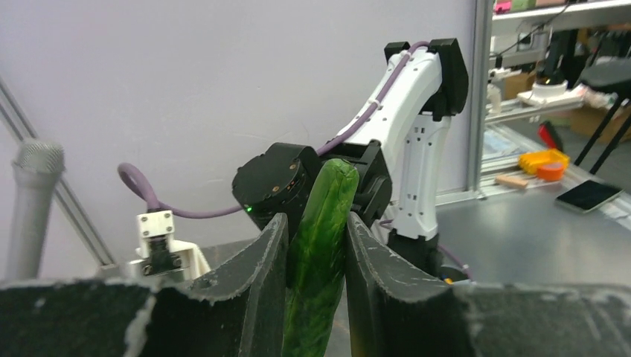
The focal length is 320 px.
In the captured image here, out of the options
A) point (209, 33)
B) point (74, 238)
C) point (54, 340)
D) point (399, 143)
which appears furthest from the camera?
point (74, 238)

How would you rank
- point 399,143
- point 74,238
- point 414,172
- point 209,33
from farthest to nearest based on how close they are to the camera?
point 74,238 > point 209,33 > point 414,172 > point 399,143

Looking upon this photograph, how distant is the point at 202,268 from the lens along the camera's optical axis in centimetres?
22.6

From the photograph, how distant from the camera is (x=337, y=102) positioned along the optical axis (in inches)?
29.04

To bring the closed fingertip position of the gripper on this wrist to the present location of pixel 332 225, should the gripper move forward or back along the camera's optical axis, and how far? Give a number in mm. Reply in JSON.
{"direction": "back", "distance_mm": 26}

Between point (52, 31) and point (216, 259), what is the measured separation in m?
0.584

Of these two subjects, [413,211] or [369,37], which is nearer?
[413,211]

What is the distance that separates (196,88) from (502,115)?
1101 mm

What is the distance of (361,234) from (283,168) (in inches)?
5.27

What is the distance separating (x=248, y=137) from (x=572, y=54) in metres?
2.451

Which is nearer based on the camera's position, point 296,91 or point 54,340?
point 54,340

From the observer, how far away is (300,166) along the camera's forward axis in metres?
0.235

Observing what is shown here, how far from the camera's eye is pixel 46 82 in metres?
0.670

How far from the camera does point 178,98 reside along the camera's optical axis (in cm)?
70.6

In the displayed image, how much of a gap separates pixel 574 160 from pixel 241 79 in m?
2.346

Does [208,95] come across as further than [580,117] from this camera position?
No

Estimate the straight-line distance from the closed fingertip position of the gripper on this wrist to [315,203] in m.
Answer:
0.024

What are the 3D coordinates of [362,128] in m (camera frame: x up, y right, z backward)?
(0.056, 0.046, -0.353)

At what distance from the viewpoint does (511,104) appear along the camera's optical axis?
1.299 meters

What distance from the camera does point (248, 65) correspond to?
687 mm

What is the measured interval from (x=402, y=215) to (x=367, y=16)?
1.386 feet

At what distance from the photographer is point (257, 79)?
2.301 feet

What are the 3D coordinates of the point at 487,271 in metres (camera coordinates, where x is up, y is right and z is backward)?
(-0.177, 0.323, -0.617)

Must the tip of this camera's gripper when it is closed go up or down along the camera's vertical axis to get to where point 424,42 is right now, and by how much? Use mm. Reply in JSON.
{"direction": "up", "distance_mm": 199}

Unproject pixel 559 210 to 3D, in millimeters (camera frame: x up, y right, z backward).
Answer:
(-72, 547, -731)

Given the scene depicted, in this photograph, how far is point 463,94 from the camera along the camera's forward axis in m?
0.461

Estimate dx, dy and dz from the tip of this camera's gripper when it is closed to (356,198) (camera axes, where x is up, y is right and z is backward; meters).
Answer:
(0.001, 0.034, -0.147)
